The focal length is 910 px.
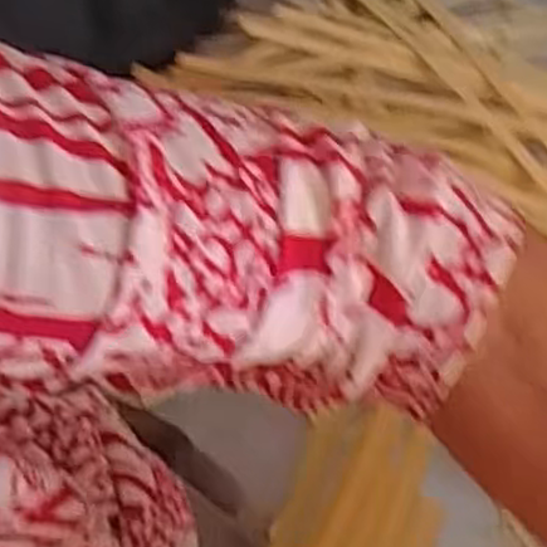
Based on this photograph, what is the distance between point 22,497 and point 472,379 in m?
0.152

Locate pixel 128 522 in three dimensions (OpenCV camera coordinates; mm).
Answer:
(-68, 118, 432)

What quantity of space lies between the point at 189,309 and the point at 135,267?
0.019 meters

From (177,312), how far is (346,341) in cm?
4.9

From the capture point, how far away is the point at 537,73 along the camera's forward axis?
1.048m

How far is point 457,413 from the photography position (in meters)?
0.247

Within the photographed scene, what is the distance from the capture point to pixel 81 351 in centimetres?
22.0

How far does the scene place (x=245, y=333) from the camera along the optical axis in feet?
0.761

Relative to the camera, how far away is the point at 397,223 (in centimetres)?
23.6

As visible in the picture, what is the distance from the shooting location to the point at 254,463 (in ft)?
2.646

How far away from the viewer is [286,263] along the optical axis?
23.0 cm

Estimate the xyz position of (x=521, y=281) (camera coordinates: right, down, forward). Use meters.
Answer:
(0.064, 0.002, 0.230)

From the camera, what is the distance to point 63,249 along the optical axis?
0.676 ft

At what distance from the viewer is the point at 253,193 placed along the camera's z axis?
0.230m

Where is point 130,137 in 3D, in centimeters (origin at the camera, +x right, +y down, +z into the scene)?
(-3.4, -3.2, 21.7)
